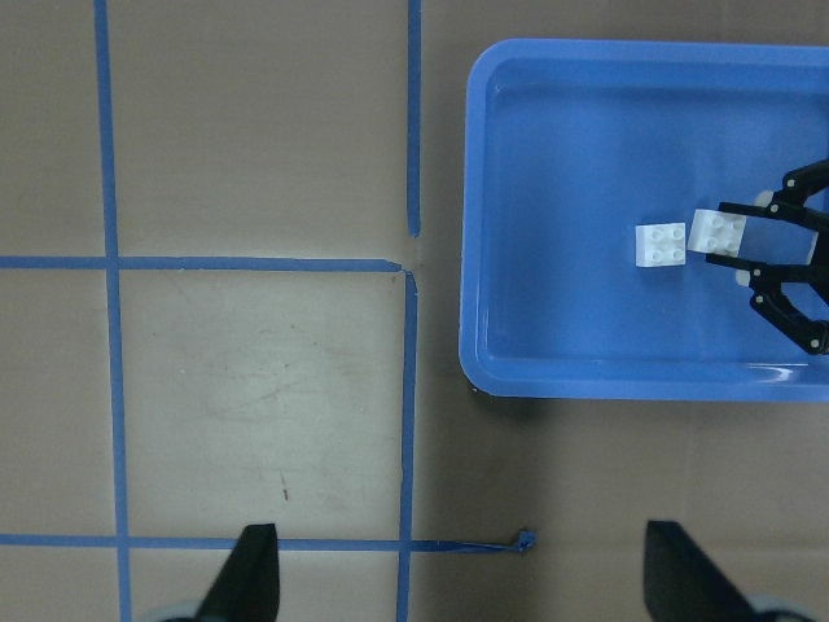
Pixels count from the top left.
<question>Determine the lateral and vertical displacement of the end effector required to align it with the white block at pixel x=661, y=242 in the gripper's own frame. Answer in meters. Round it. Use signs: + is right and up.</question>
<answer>(+0.17, +0.08)</answer>
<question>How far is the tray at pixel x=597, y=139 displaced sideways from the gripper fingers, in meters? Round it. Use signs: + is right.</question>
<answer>+0.13</answer>
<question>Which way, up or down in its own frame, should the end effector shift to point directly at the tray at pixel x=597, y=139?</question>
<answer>up</answer>
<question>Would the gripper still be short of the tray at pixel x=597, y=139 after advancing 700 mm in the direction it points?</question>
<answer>No.</answer>
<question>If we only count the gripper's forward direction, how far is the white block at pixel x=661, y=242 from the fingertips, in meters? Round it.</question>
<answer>0.32</answer>
